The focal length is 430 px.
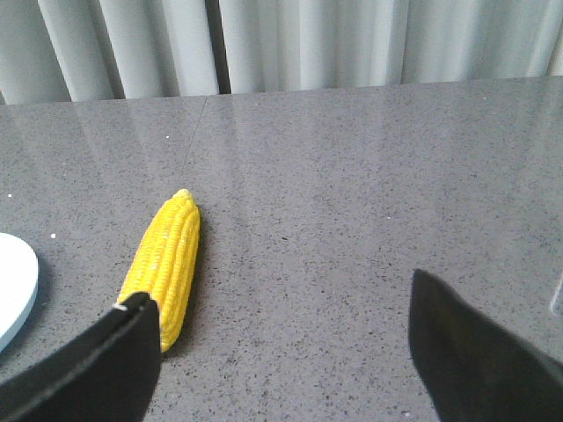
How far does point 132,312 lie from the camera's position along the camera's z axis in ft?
0.32

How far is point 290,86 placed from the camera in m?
0.71

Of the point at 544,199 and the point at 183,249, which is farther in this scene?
the point at 544,199

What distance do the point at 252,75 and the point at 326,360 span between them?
511mm

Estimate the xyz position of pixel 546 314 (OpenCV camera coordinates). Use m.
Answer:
(0.202, 0.086, 0.329)

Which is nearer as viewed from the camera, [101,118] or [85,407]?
[85,407]

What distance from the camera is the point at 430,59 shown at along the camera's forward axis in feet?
2.25

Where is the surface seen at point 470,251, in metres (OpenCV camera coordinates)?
(0.169, 0.045, 0.386)

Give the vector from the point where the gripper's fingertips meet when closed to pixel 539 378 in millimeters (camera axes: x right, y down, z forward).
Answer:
(39, -3, -46)

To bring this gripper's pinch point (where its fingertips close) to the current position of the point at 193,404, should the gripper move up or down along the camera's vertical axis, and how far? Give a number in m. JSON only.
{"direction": "down", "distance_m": 0.103}

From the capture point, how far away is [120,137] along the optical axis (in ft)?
1.97

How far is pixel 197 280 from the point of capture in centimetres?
37.8

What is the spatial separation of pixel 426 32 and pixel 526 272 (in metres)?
0.43

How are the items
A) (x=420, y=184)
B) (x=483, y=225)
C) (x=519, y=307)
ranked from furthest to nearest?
(x=420, y=184) → (x=483, y=225) → (x=519, y=307)

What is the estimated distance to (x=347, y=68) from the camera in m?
0.69

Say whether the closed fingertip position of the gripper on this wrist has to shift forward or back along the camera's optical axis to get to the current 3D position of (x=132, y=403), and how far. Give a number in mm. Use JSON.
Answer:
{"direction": "back", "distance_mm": 19}

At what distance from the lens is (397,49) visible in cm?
66.7

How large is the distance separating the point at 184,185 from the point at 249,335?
8.76 inches

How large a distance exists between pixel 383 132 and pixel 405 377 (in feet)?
1.15

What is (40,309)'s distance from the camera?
36.4 centimetres

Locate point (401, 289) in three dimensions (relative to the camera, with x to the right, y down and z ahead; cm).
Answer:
(10.1, 7.3, 35.6)

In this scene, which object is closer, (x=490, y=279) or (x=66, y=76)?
(x=490, y=279)

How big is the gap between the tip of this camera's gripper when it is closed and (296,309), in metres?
0.24

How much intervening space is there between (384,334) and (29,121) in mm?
603

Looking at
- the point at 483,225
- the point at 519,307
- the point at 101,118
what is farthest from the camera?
the point at 101,118

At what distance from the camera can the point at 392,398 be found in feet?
0.93

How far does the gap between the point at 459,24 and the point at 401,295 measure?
47.7 centimetres
